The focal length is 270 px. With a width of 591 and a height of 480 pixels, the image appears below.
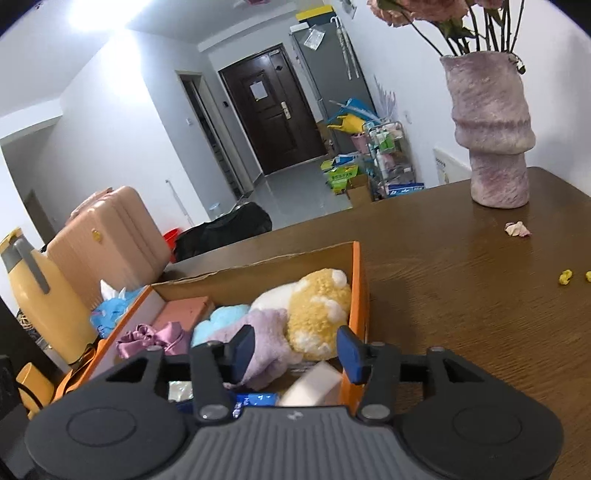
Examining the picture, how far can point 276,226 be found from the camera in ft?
8.555

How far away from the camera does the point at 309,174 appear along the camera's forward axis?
368.5 centimetres

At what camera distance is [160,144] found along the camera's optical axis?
232.0 centimetres

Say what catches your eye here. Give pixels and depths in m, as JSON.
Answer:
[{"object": "rough mauve vase", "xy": [491, 133], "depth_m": 0.267}, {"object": "dark wood-grain bench", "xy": [461, 295], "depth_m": 0.250}]

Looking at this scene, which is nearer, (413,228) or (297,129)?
(413,228)

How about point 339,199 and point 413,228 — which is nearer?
point 413,228

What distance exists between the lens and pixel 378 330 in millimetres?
262

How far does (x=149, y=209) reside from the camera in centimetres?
273.0

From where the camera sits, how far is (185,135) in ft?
8.485

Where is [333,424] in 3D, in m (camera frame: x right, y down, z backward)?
(0.008, 0.034, -0.053)

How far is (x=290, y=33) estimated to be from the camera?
6.551 ft

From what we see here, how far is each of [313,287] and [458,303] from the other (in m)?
0.151

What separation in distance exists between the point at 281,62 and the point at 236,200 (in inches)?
95.57

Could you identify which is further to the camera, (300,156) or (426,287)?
(300,156)

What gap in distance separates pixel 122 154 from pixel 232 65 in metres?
2.527

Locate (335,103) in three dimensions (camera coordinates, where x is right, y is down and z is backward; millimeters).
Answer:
(389, -1623, -2363)

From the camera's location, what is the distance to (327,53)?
6.850 feet

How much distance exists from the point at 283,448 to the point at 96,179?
363.6 centimetres
